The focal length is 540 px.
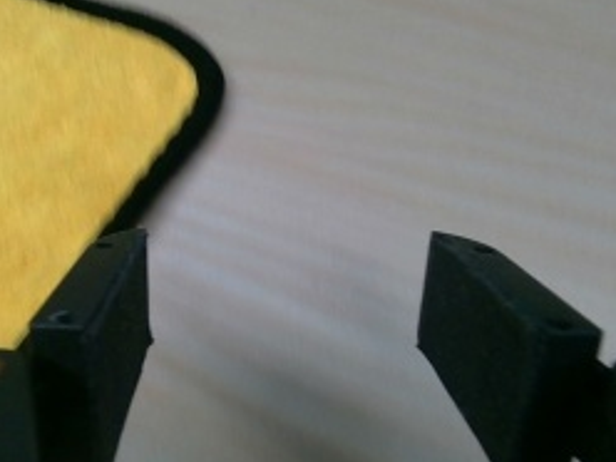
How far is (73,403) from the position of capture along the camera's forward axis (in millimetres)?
66

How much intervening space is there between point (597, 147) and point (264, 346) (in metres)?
0.123

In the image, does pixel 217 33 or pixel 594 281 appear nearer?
pixel 594 281

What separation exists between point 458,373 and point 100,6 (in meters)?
0.188

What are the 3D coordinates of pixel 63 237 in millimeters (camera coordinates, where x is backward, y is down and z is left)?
(-149, 2, 71)

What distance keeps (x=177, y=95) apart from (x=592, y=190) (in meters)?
0.133

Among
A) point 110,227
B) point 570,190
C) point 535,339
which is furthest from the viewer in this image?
point 570,190

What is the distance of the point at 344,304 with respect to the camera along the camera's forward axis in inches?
5.85

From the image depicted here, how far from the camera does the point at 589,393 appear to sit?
74 millimetres

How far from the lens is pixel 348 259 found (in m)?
0.156

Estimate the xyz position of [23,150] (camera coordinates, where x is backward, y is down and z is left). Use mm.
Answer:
(-163, -26, 92)

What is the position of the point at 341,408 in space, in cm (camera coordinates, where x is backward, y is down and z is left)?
(-13.5, 4.3, -0.8)

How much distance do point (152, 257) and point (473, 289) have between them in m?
0.094

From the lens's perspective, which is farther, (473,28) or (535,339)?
(473,28)

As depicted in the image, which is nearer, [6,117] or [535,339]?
[535,339]

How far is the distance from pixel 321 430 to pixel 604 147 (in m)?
0.126

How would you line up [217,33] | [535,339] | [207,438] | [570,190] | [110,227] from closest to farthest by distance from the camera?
1. [535,339]
2. [207,438]
3. [110,227]
4. [570,190]
5. [217,33]

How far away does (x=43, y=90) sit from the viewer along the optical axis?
0.176 meters

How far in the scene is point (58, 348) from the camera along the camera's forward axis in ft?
0.211

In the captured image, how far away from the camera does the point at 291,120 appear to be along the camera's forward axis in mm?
179

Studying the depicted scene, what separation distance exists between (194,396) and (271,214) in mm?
57

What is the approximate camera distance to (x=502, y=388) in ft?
0.259

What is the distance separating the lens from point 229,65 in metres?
0.189
